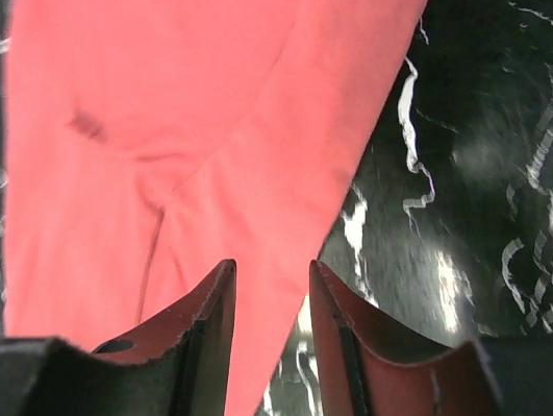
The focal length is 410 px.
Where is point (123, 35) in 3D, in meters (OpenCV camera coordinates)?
(-0.093, -0.104, 0.248)

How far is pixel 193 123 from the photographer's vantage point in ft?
0.807

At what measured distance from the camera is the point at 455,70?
0.656 ft

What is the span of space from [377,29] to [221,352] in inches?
6.46

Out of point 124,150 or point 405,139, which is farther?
point 124,150

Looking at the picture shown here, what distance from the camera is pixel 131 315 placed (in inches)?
11.60

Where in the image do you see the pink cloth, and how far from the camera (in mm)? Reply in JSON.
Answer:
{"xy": [168, 118], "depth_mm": 251}

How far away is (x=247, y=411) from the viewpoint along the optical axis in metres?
0.307

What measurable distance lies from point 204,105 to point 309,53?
6.9 cm

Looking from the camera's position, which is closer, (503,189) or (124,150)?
(503,189)

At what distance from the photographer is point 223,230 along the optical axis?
0.819ft

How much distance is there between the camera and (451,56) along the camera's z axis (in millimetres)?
199

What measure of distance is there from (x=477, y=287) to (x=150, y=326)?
199mm

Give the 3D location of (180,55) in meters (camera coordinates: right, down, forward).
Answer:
(-0.056, -0.088, 0.238)

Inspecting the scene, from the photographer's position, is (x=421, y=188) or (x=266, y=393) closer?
(x=421, y=188)

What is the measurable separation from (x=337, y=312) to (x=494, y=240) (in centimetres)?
15.9

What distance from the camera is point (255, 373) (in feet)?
0.941

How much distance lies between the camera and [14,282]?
0.350 m
